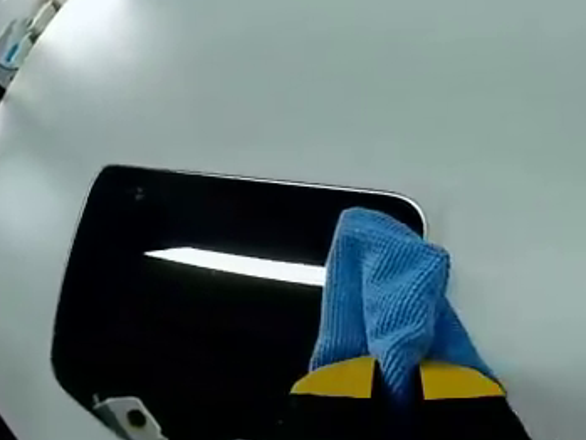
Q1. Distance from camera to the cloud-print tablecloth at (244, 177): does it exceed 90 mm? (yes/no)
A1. cloud-print tablecloth not visible

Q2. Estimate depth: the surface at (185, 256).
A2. 177 mm

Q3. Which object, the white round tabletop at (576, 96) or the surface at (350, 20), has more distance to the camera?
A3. the surface at (350, 20)

